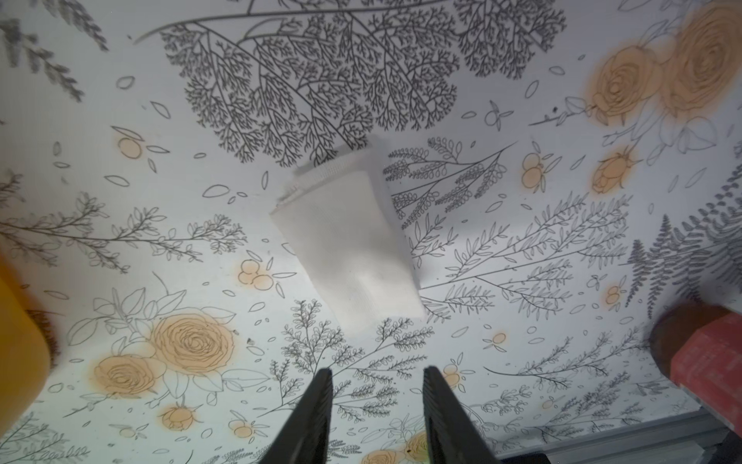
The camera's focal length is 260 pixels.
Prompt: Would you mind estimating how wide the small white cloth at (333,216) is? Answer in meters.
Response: 0.051 meters.

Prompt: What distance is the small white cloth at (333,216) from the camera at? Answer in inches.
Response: 4.8 inches.

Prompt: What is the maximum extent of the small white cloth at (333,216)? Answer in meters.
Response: 0.090 meters.

